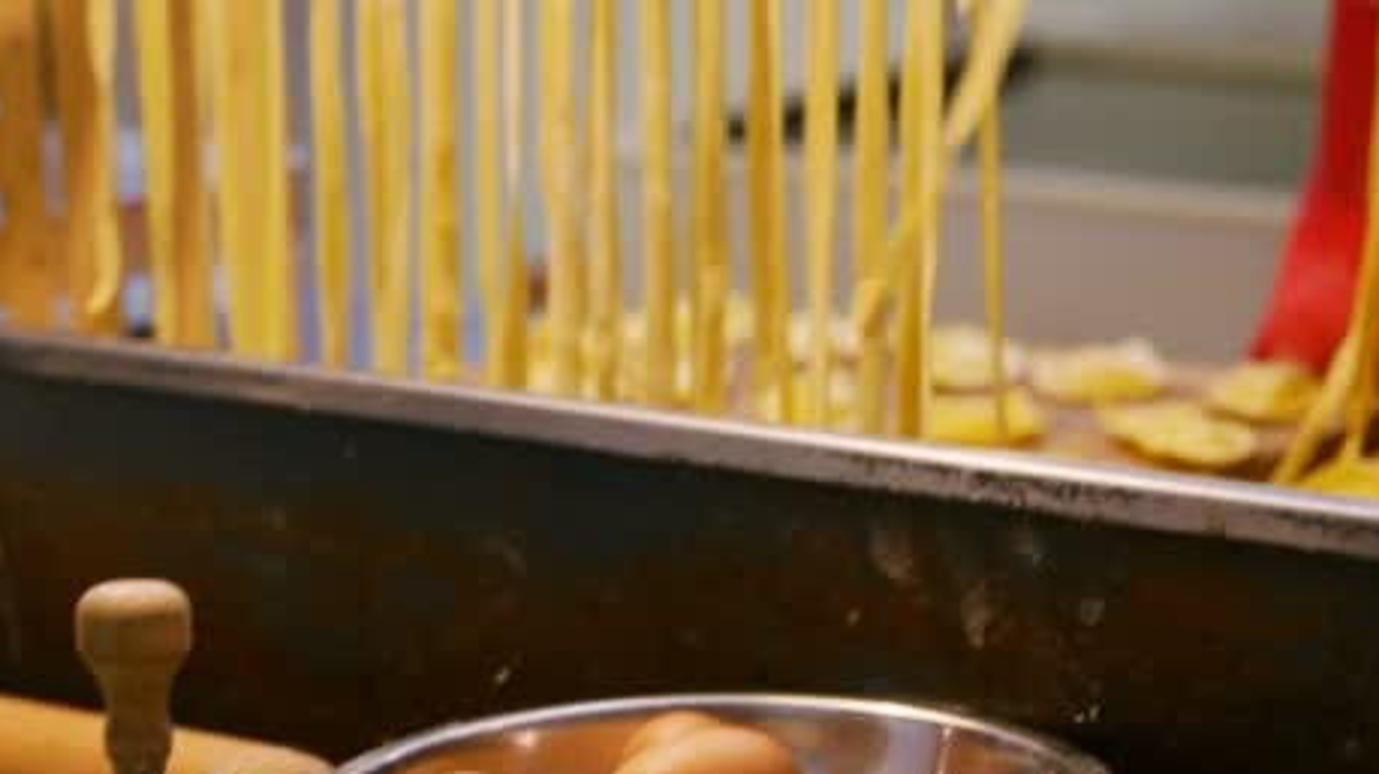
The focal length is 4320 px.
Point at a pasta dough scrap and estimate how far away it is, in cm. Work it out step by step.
Position in the image: (1181, 435)
Endpoints: (1100, 417), (1254, 450)
Size in the image = √((1254 - 1100)² + (450 - 417)²) = 157 px
Real size ≈ 6.0 cm
Depth = focal length × real size / size in the image = 4320 × 6.0 / 157 = 165.1 cm
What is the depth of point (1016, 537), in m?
1.224
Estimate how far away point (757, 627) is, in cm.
127.8
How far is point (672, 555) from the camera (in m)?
1.286
